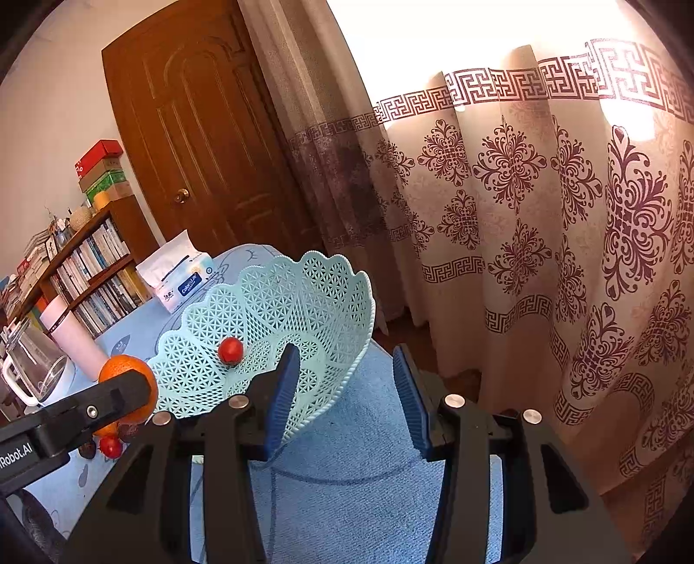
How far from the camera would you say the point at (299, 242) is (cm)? 135.0 cm
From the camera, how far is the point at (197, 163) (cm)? 104.8 cm
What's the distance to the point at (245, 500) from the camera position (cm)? 4.2 cm
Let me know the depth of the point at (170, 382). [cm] 19.4 cm
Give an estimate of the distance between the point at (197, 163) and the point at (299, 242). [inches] 26.5 in
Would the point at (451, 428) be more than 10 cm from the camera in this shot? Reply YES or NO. NO
